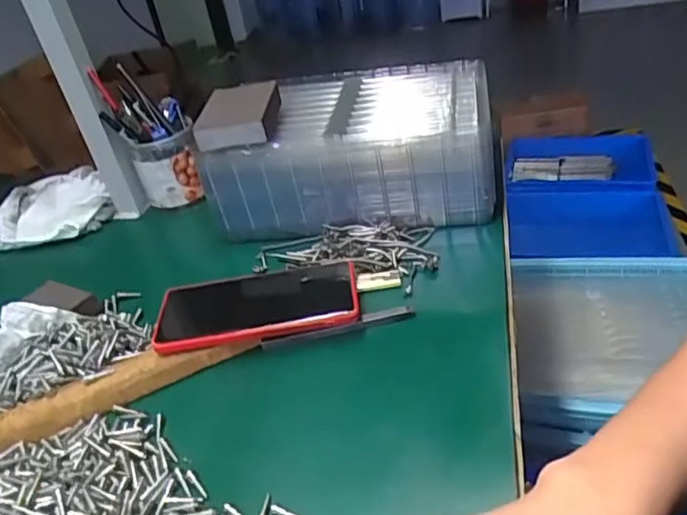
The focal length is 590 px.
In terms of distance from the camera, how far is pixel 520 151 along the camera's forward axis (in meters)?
1.802

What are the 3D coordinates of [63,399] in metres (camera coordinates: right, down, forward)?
(-0.209, 0.106, 0.440)

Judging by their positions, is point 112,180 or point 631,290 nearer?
point 112,180

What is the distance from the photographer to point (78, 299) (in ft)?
1.731

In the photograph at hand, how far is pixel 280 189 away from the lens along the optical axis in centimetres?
55.7

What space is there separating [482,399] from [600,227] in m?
1.255

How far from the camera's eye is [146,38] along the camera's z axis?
233.3 cm

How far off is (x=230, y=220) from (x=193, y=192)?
10.9 centimetres

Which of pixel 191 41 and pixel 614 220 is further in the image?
pixel 191 41

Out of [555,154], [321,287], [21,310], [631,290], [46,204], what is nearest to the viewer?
[21,310]

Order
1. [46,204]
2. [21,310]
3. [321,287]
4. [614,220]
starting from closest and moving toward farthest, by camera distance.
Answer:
[21,310]
[321,287]
[46,204]
[614,220]

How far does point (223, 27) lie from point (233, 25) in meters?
0.055

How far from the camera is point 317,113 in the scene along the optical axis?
66.3 centimetres

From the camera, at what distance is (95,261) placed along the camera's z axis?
710 mm

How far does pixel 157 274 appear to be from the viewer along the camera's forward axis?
0.734m

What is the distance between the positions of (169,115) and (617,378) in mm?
626

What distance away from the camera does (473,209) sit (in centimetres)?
55.4

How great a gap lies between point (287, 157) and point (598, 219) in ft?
3.964

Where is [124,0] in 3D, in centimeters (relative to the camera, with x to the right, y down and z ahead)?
(-85.9, -101.0, 231.8)

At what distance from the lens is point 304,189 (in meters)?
0.555

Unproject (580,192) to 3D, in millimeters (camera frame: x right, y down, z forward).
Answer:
(628, -171, 1562)

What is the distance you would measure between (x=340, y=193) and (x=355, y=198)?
1.5 cm
